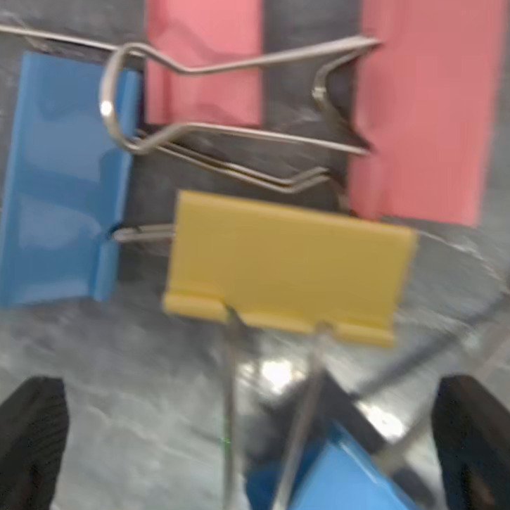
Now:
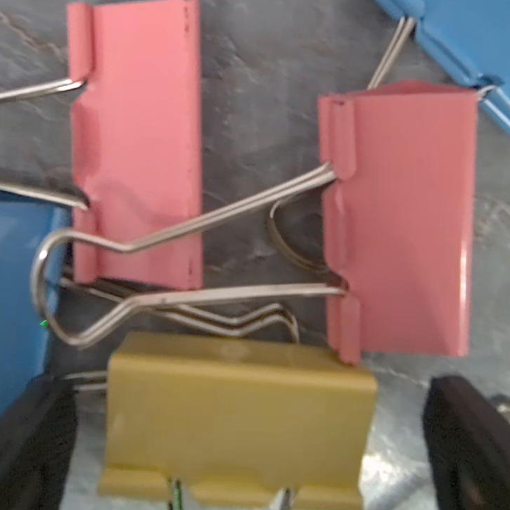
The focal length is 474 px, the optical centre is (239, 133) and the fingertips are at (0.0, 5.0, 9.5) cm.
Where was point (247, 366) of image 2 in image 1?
[299, 209]
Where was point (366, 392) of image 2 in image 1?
[404, 242]
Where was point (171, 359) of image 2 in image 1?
[234, 199]
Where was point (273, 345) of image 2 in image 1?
[321, 203]
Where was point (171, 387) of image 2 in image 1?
[232, 222]
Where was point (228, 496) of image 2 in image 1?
[276, 324]
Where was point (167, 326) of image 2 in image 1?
[225, 182]
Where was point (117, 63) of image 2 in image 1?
out of view
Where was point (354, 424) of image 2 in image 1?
[390, 271]
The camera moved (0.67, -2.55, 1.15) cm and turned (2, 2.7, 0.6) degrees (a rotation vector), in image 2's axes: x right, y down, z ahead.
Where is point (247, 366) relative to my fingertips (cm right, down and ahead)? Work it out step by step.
Same point in image 1: (299, 209)
Lens distortion: small
Corrected for the turn = (299, 209) rotated by (-2, -2.7, -0.6) degrees = (278, 225)
Parallax in y = 225 - 366 = -141 px
Pixels from centre = 225 - 133 = 92 px
Depth = (focal length * move down - pixels from centre * move ahead) / parallax = (474 * (-2.55) - 92 * 1.15) / (-141) = (-1208.7 - 105.8) / (-141) = -1314.5 / (-141) = 9.3 cm
Right of the camera: about 0.1 cm
Down from the camera: about 4.3 cm
From the fingertips = (right, down, depth) - fingertips = (0.1, 4.3, 9.3) - (0.0, 5.0, 9.5) = (0.1, -0.7, -0.2) cm
Between the fingers? yes
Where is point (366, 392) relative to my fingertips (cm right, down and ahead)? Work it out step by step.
Same point in image 1: (404, 242)
Lens distortion: small
Corrected for the turn = (404, 242) rotated by (-2, -2.7, -0.6) degrees = (382, 256)
Parallax in y = 256 - 392 = -136 px
Pixels from centre = 256 - 133 = 123 px
Depth = (focal length * move down - pixels from centre * move ahead) / parallax = (474 * (-2.55) - 123 * 1.15) / (-136) = (-1208.7 - 141.45) / (-136) = -1350.15 / (-136) = 9.9 cm
Right of the camera: about 2.7 cm
Down from the camera: about 5.1 cm
From the fingertips = (right, down, depth) - fingertips = (2.7, 5.1, 9.9) - (0.0, 5.0, 9.5) = (2.7, 0.1, 0.4) cm
Between the fingers? maybe
